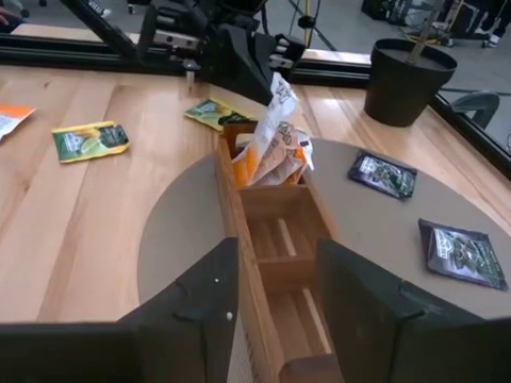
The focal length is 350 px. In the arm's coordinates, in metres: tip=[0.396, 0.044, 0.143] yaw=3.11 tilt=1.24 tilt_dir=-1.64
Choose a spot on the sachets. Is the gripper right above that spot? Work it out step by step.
Sachets: pixel (278, 138)
Going straight down, the gripper lands: below the picture
Error right in the picture ≈ 0.023 m
Error up in the picture ≈ 0.191 m
Picture right, in the arm's axes = (cos(yaw), sin(yaw)) = (cos(3.11), sin(3.11)) = (-1.000, 0.032)
Picture up, in the arm's axes = (-sin(yaw), cos(yaw)) = (-0.032, -1.000)
Move = error right × picture right + error up × picture up = 0.023 × (-1.000, 0.032) + 0.191 × (-0.032, -1.000) = (-0.029, -0.190) m
Goal = tip + move = (0.396, 0.044) + (-0.029, -0.190) = (0.367, -0.146) m
Length of the move = √((-0.029)² + (-0.190)²) = 0.192 m
Lined up (within 0.02 m)? 0.192 ≥ 0.02, so no
